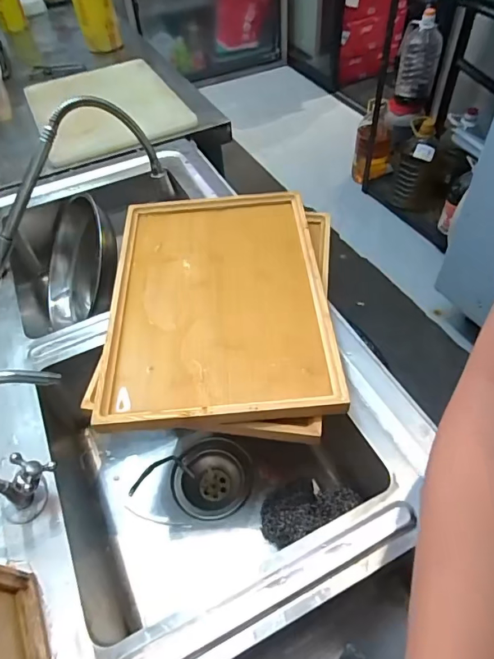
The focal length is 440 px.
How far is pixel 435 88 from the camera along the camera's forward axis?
2.16 metres

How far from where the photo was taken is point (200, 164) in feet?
2.73

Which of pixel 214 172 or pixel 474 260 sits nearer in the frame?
pixel 214 172

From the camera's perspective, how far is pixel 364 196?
2141 millimetres

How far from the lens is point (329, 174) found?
242.0 centimetres

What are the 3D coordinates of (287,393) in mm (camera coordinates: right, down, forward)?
(42, 67, 460)

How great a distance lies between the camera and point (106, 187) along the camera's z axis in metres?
0.82

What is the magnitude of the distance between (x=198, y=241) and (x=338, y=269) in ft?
4.07

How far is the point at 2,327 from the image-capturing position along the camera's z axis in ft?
1.97

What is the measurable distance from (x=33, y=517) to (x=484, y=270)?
1.27m

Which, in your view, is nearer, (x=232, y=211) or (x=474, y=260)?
(x=232, y=211)

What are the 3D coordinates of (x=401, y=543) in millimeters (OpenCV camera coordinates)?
(139, 194, 401)

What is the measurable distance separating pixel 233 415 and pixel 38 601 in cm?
23.6

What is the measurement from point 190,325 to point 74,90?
791mm

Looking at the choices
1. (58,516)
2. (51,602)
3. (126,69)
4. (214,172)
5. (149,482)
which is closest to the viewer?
(51,602)

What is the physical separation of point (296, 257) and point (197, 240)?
0.14 meters

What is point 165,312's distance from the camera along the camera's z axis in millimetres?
550

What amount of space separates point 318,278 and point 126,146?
0.52 metres

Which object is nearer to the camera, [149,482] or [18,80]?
[149,482]

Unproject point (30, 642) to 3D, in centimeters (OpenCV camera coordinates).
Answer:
(-17.8, 25.7, 36.5)

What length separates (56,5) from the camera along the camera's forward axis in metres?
1.47

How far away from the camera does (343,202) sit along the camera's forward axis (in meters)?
2.16

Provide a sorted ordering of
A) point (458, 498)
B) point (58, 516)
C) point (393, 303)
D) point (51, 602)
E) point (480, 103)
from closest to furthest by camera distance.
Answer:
point (458, 498)
point (51, 602)
point (58, 516)
point (393, 303)
point (480, 103)
